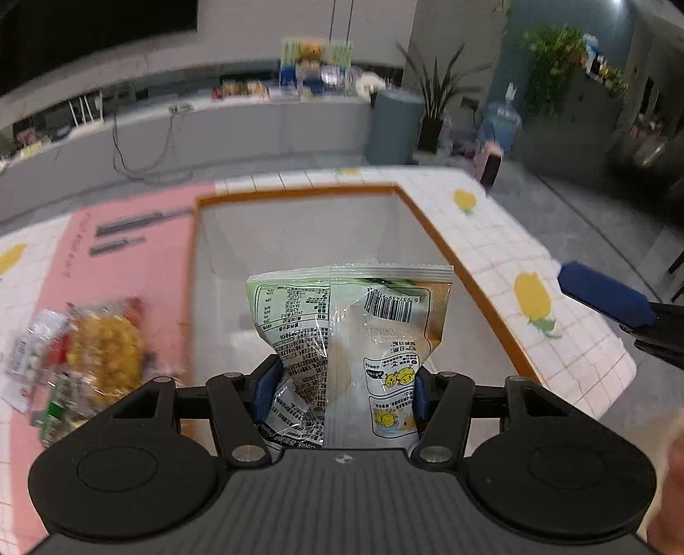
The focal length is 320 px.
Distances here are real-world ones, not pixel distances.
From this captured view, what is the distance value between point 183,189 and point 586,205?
246.6 cm

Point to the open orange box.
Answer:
[479, 296]

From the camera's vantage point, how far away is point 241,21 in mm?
1076

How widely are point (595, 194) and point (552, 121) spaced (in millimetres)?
778

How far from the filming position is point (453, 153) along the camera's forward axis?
1.835 metres

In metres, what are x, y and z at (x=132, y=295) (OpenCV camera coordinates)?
(-0.245, 0.009, 0.315)

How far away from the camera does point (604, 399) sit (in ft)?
0.943

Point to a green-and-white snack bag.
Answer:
(351, 337)

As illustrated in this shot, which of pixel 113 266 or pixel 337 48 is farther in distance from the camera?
pixel 337 48

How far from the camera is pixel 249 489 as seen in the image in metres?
0.051

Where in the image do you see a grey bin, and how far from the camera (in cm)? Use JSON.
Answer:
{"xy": [395, 124], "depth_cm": 134.7}

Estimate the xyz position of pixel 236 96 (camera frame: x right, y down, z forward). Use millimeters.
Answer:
(-519, -927, 1289)

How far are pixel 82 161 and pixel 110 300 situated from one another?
132.4 centimetres

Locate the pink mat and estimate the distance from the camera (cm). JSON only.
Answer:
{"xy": [128, 265], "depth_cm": 34.7}

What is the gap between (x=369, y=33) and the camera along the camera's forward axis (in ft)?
4.358

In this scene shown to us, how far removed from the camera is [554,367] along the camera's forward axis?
0.316m

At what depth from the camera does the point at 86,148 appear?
39.37 inches

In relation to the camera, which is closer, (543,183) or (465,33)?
(465,33)

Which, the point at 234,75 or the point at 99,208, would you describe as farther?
the point at 234,75

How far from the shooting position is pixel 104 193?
1.157 metres

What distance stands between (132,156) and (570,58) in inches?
113.19
